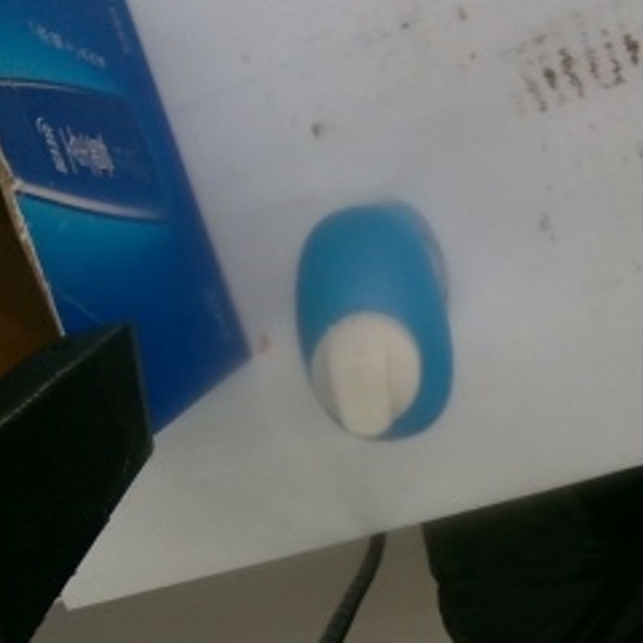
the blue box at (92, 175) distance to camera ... 25.1 centimeters
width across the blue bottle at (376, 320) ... 4.9 centimeters
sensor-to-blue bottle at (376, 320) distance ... 17.6 centimeters
